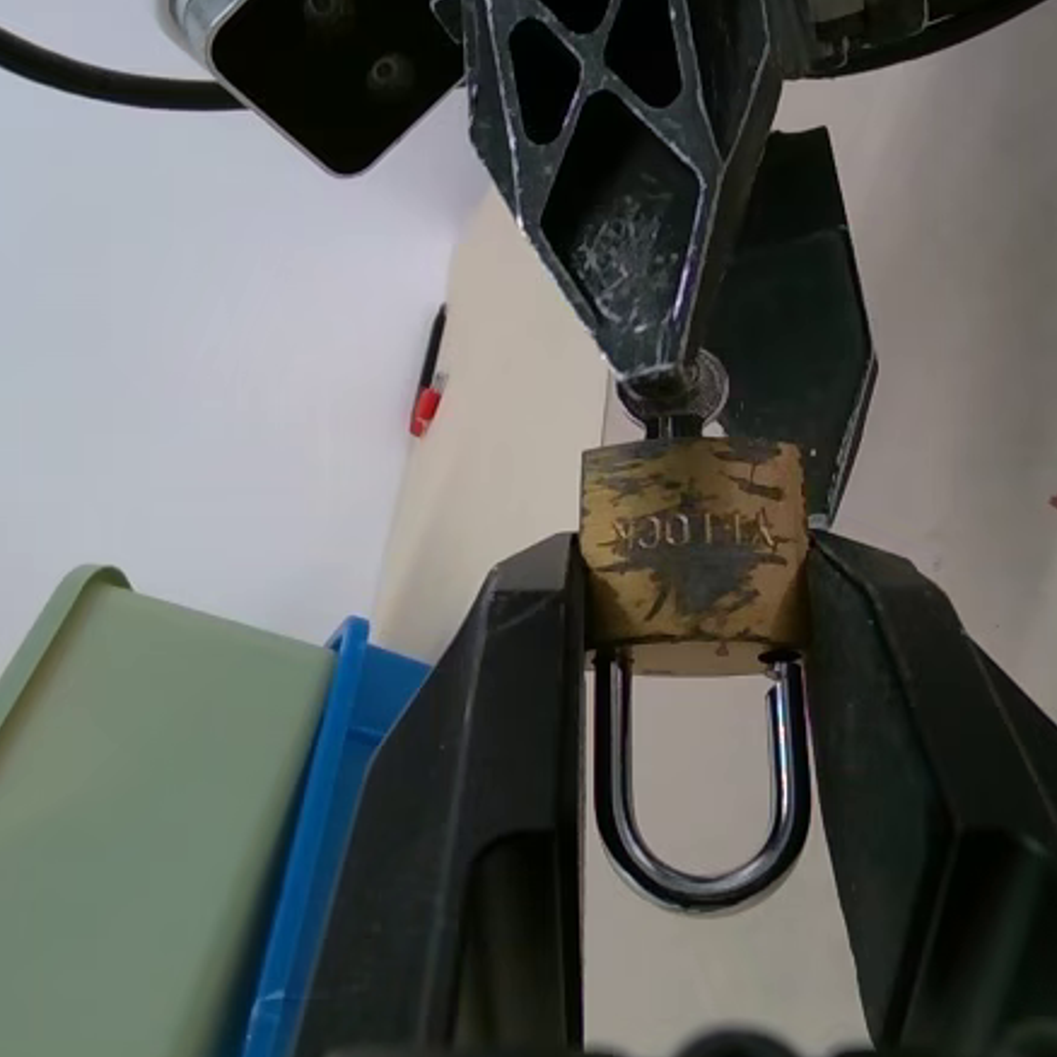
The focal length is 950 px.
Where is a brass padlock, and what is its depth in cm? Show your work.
Position in the image: (696, 544)
Edge pixels: (585, 556), (804, 556)
Size in the image = 804 - 585 = 219 px
Actual size ≈ 2.1 cm
Depth = focal length · actual size / size in the image = 950 · 2.1 / 219 = 9.1 cm
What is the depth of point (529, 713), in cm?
6.7
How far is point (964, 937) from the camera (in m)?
0.062
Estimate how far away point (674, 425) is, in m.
0.101
